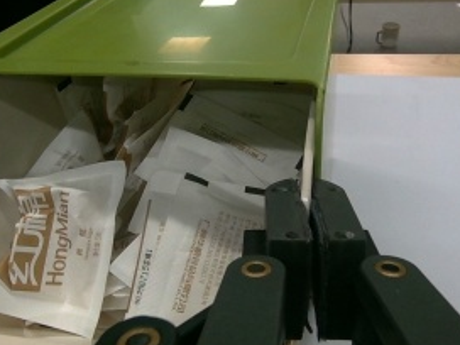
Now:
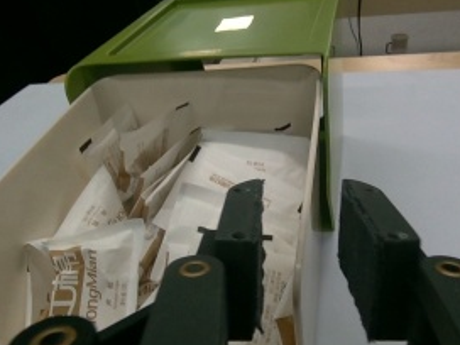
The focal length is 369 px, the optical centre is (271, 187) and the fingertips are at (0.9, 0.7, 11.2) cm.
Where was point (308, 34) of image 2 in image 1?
[299, 38]
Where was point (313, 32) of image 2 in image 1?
[305, 38]
